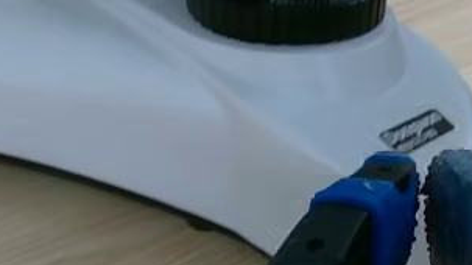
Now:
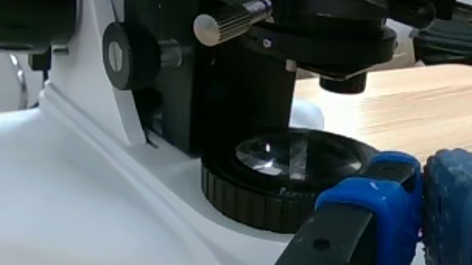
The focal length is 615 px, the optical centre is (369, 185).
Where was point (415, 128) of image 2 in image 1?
out of view
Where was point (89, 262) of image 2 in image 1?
[82, 98]
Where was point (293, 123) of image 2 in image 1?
out of view
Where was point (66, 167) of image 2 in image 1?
[42, 7]
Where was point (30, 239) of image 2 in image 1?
[18, 81]
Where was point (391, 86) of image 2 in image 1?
out of view
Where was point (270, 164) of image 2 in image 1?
out of view
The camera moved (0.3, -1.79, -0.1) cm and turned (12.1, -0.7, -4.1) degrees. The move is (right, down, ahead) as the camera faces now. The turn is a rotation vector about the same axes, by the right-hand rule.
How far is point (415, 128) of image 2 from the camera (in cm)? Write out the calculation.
In image 1: out of view, so can't triangulate
Depth by eye ≈ 52.1 cm
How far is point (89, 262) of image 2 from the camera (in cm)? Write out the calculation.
In image 1: (82, 98)
Lens distortion: small
Without the rotation = (82, 98) rotated by (-12.1, 0.7, 4.1) degrees = (96, 209)
Disparity in y = 209 − 262 = -53 px
Pixels from centre = 209 − 185 = 24 px
Depth = (focal length × move down − pixels from centre × move ahead) / disparity = (615 × (-1.79) − 24 × (-0.1)) / (-53) = (-1100.85 − (-2.4)) / (-53) = -1098.45 / (-53) = 20.7 cm
